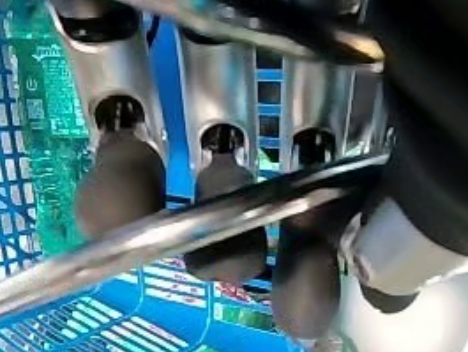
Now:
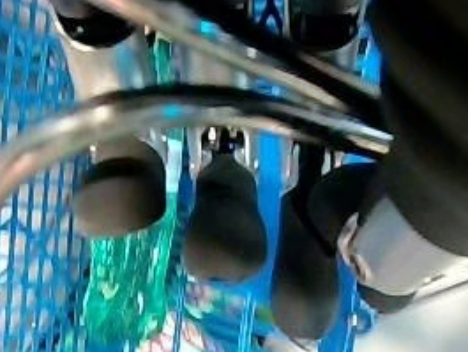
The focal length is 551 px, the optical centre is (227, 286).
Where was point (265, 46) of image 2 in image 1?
on the gripper
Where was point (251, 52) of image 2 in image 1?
on the gripper
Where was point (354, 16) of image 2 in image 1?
on the gripper
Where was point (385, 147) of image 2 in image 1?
on the gripper
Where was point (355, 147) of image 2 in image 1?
on the gripper
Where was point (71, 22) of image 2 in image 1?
on the gripper
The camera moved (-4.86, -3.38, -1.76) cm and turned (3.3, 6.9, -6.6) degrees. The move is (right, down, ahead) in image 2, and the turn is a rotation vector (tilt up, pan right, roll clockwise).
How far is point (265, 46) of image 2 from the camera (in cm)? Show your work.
Match in image 1: it moves with the camera, so can't triangulate
Estimated depth: about 8.8 cm
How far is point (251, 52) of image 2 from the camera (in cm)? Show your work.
Match in image 1: it moves with the camera, so can't triangulate
Estimated depth: about 8.8 cm
